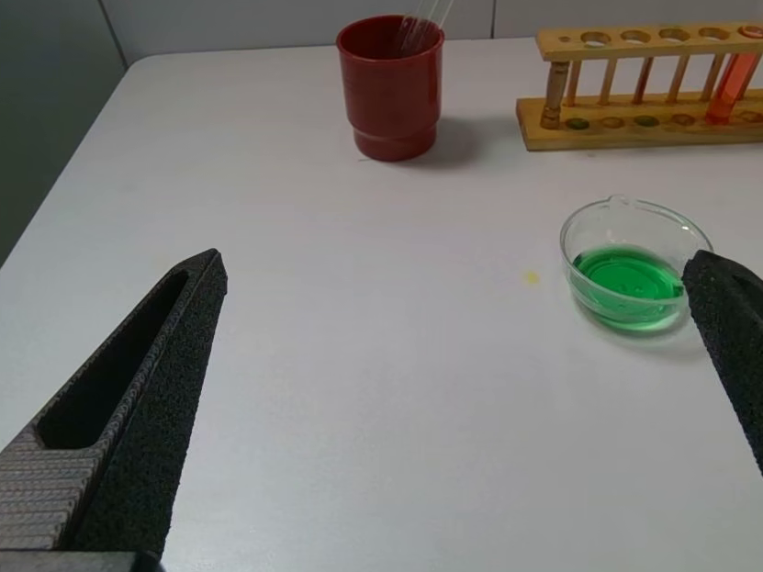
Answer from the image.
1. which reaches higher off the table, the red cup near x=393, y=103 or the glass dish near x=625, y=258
red cup
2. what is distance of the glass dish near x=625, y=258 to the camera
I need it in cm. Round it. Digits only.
40
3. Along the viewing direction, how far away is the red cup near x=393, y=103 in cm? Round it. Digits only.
45
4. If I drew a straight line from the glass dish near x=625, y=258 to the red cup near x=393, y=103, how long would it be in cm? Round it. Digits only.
20
